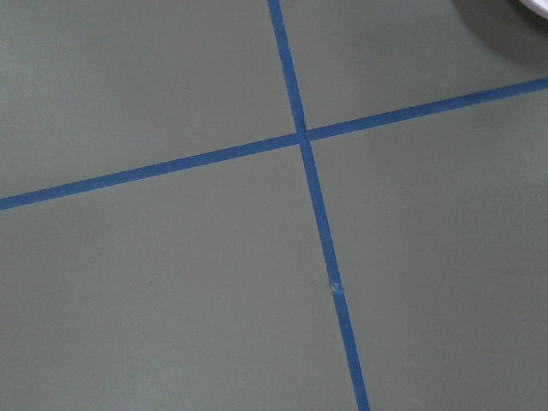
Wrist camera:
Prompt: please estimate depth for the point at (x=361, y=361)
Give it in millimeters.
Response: approx. 350 mm

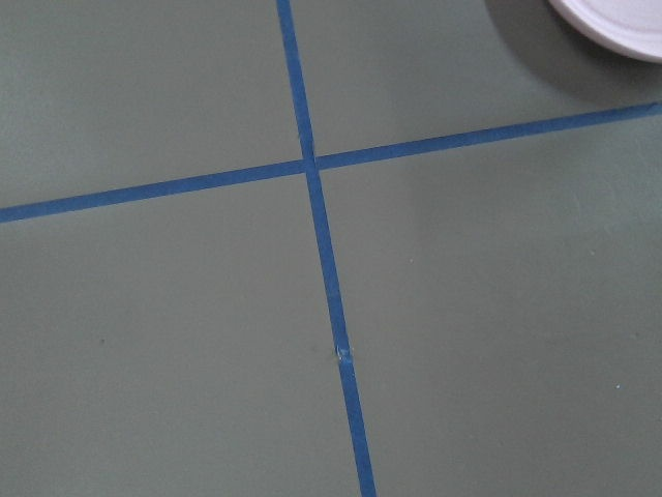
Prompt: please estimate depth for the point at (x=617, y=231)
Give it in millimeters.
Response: approx. 351 mm

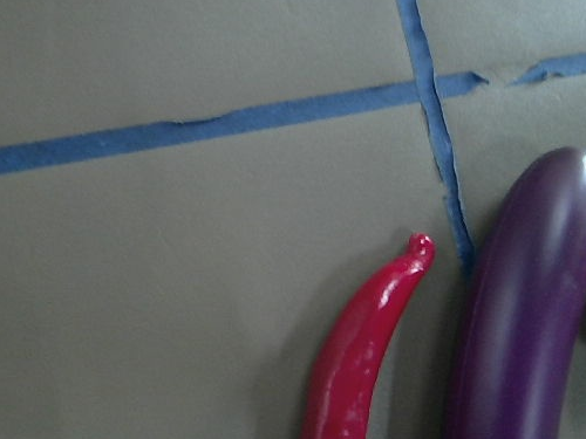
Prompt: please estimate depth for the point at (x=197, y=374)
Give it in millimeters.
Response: approx. 202 mm

